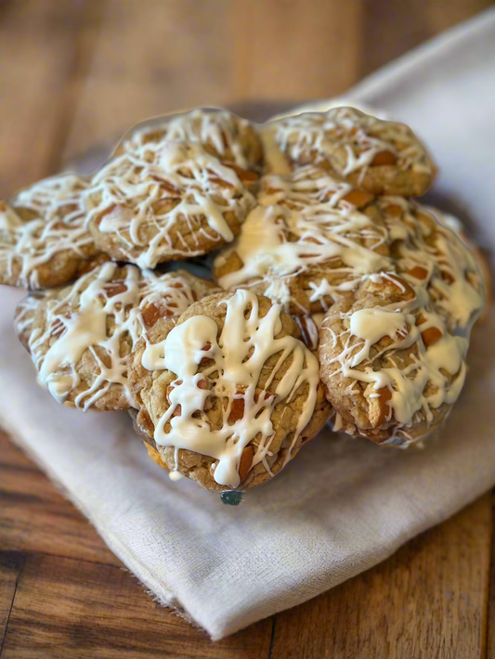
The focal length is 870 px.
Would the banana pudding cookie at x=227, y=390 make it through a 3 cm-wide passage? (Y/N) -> N.
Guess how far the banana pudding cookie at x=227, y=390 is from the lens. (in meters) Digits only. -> 0.318
